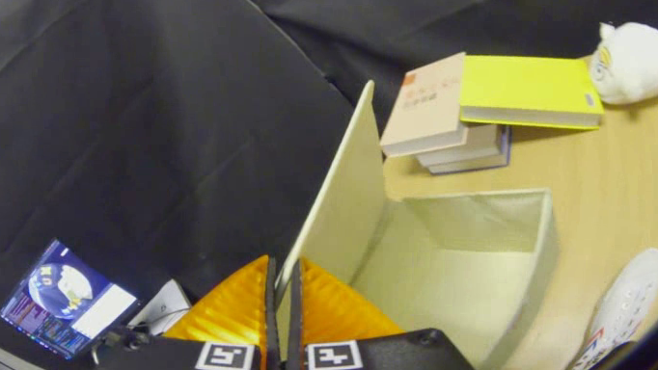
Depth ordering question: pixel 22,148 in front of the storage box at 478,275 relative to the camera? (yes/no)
no
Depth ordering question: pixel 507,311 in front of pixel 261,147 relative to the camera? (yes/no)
yes
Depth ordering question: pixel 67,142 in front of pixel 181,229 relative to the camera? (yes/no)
yes
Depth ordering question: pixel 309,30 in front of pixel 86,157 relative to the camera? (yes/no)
no
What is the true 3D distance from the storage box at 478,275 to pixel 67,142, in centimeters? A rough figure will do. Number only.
98
